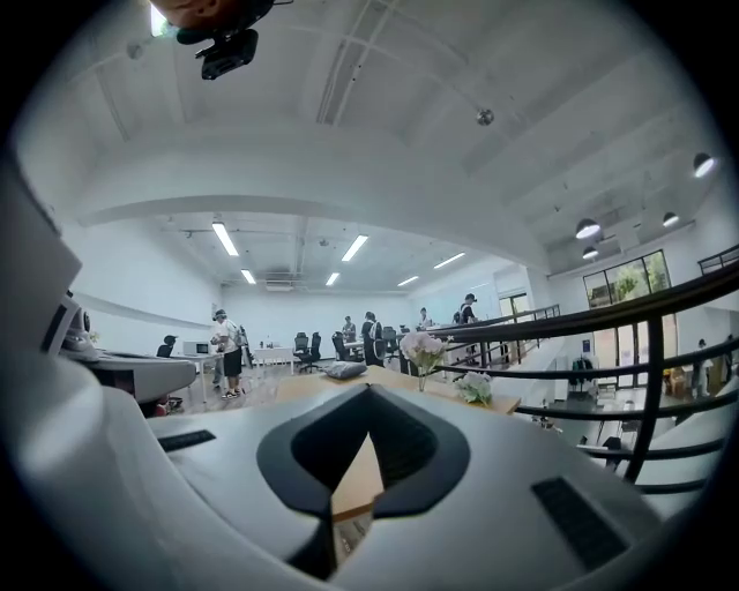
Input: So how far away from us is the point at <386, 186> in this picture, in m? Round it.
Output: 1.58 meters
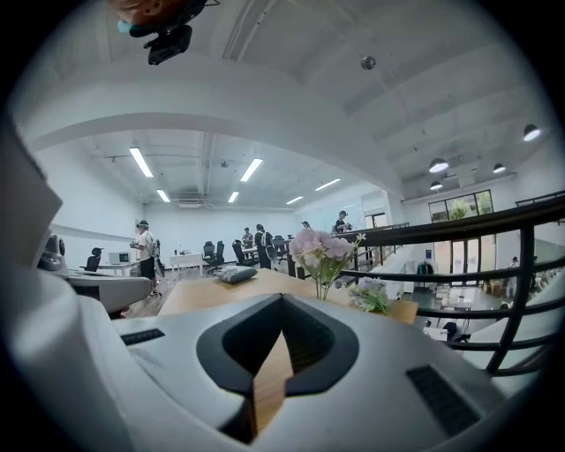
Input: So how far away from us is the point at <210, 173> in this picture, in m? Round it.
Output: 3.82 meters
